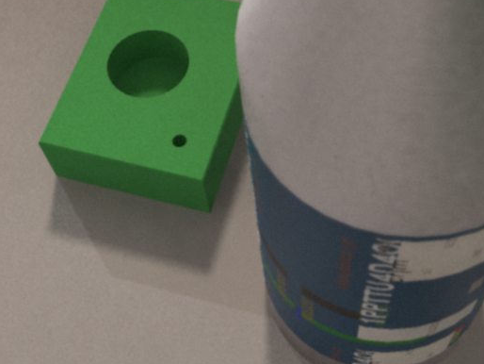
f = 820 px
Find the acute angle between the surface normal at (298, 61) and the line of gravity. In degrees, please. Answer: approx. 62°
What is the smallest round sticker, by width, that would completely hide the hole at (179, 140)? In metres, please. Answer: approx. 0.004 m
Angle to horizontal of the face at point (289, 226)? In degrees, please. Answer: approx. 90°
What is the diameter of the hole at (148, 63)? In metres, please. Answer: approx. 0.026 m
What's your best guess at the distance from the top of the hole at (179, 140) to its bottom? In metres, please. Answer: approx. 0.006 m
